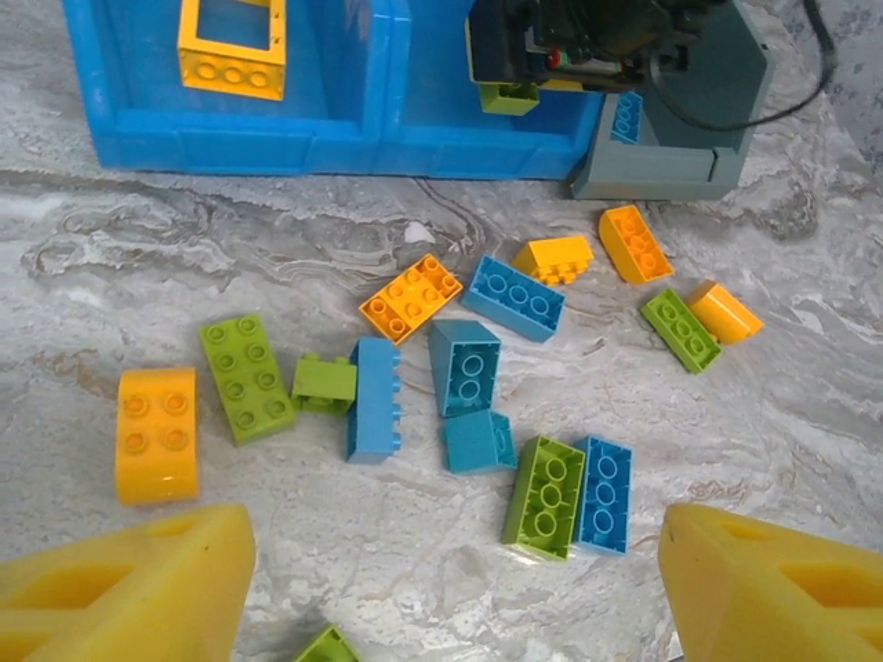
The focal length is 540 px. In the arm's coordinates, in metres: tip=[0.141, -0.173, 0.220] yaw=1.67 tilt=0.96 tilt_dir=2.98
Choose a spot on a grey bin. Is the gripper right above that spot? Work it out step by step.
Grey bin: at (679, 162)
Where the gripper would land: (309, 579)
Gap right in the image: about 0.236 m
Gap up in the image: about 0.291 m
Image right, in the arm's axes = (cos(yaw), sin(yaw)) = (cos(1.67), sin(1.67)) = (-0.099, 0.995)
Image up, in the arm's axes = (-sin(yaw), cos(yaw)) = (-0.995, -0.099)
Move = gap right * image right + gap up * image up = 0.236 * (-0.099, 0.995) + 0.291 * (-0.995, -0.099) = (-0.313, 0.206) m
Target = tip + move = (0.141, -0.173) + (-0.313, 0.206) = (-0.172, 0.033) m
Length of the move = sqrt((-0.313)^2 + 0.206^2) = 0.375 m
Lined up (within 0.02 m)? 0.375 >= 0.02, so no
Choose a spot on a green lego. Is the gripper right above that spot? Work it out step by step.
Green lego: at (541, 517)
Where the gripper would land: (309, 579)
Gap right in the image: about 0.124 m
Gap up in the image: about 0.034 m
Image right, in the arm's axes = (cos(yaw), sin(yaw)) = (cos(1.67), sin(1.67)) = (-0.099, 0.995)
Image up, in the arm's axes = (-sin(yaw), cos(yaw)) = (-0.995, -0.099)
Move = gap right * image right + gap up * image up = 0.124 * (-0.099, 0.995) + 0.034 * (-0.995, -0.099) = (-0.046, 0.120) m
Target = tip + move = (0.141, -0.173) + (-0.046, 0.120) = (0.095, -0.053) m
Length of the move = sqrt((-0.046)^2 + 0.120^2) = 0.129 m
Lined up (within 0.02 m)? 0.129 >= 0.02, so no
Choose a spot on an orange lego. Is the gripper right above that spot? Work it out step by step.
Orange lego: at (157, 469)
Where the gripper would land: (309, 579)
Gap right in the image: about -0.073 m
Gap up in the image: about 0.041 m
Image right, in the arm's axes = (cos(yaw), sin(yaw)) = (cos(1.67), sin(1.67)) = (-0.099, 0.995)
Image up, in the arm's axes = (-sin(yaw), cos(yaw)) = (-0.995, -0.099)
Move = gap right * image right + gap up * image up = -0.073 * (-0.099, 0.995) + 0.041 * (-0.995, -0.099) = (-0.034, -0.077) m
Target = tip + move = (0.141, -0.173) + (-0.034, -0.077) = (0.107, -0.250) m
Length of the move = sqrt((-0.034)^2 + (-0.077)^2) = 0.084 m
Lined up (within 0.02 m)? 0.084 >= 0.02, so no
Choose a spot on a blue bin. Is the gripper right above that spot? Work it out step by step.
Blue bin: at (152, 123)
Where the gripper would land: (309, 579)
Gap right in the image: about -0.112 m
Gap up in the image: about 0.211 m
Image right, in the arm's axes = (cos(yaw), sin(yaw)) = (cos(1.67), sin(1.67)) = (-0.099, 0.995)
Image up, in the arm's axes = (-sin(yaw), cos(yaw)) = (-0.995, -0.099)
Move = gap right * image right + gap up * image up = -0.112 * (-0.099, 0.995) + 0.211 * (-0.995, -0.099) = (-0.199, -0.132) m
Target = tip + move = (0.141, -0.173) + (-0.199, -0.132) = (-0.058, -0.305) m
Length of the move = sqrt((-0.199)^2 + (-0.132)^2) = 0.239 m
Lined up (within 0.02 m)? 0.239 >= 0.02, so no
